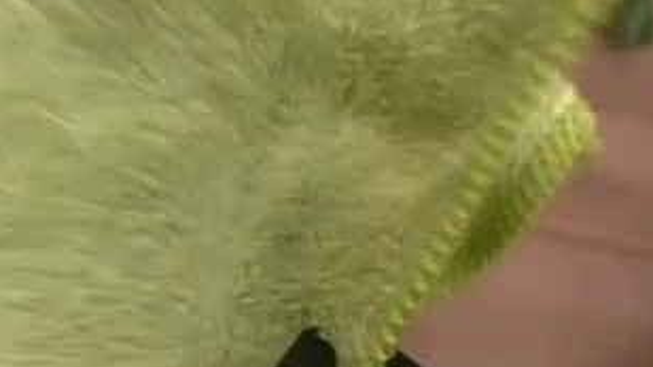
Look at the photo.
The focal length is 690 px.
Operator: Need to know the nearer one: the green towel @ (13, 219) or the point at (630, 259).
Robot: green towel @ (13, 219)
Operator: Please compute the straight-line distance between the green towel @ (13, 219) and the point at (26, 94). I need it in centimeters. Number only.
Robot: 2.4
Operator: From the camera's point of view, is the point at (26, 94) or the point at (643, 15) farther away?
Robot: point at (643, 15)
Operator: For this image, determine the depth of the point at (202, 340). I need it in centimeters. Number only.
Robot: 13.3
Operator: I'd like the distance from the camera to the point at (225, 28). I need it in centimeters. Number only.
Robot: 12.9
Operator: How far away does the point at (45, 51) sit from the point where this was shot (centimeters)? Number only.
Robot: 12.8
